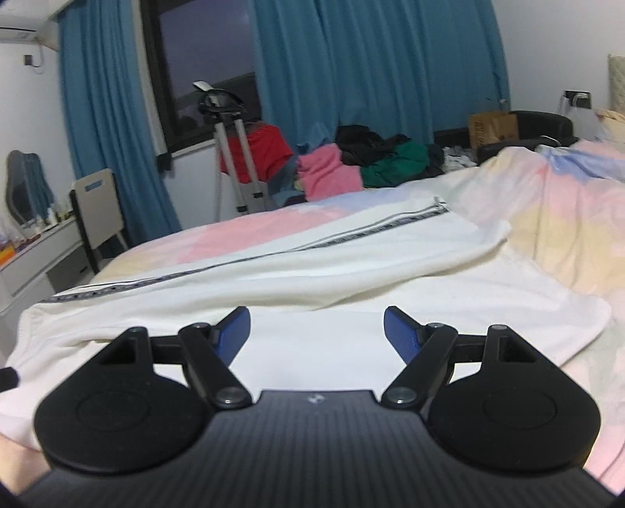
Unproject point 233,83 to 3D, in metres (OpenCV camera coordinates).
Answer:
(-0.563, -1.085, 1.658)

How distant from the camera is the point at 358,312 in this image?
0.358 m

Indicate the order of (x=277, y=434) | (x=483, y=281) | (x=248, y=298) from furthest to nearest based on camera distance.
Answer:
(x=248, y=298) → (x=483, y=281) → (x=277, y=434)

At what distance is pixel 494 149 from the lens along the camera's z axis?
102.4cm

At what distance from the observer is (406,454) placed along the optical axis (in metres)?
0.042

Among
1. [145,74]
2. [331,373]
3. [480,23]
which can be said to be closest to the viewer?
[331,373]

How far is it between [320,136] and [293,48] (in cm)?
57.3

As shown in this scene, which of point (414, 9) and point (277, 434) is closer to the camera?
point (277, 434)

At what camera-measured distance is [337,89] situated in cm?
155.6

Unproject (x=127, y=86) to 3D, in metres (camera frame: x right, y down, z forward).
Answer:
(-1.273, -1.074, 1.406)

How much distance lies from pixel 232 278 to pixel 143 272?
262 mm

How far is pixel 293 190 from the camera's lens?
61.76 inches

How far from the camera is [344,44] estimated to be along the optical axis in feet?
4.670

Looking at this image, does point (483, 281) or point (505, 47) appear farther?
point (505, 47)

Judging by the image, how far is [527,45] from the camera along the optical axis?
3.641 ft

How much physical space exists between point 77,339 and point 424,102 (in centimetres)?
192.1

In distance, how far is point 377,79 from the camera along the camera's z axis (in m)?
1.526

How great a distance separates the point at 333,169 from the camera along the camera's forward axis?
1.456 m

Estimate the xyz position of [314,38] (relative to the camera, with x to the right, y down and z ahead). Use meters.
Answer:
(-0.021, -1.221, 1.386)

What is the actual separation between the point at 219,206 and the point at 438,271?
1718mm

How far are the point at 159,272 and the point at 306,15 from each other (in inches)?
64.19

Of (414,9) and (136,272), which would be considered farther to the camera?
(414,9)

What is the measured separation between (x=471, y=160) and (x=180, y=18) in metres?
2.175
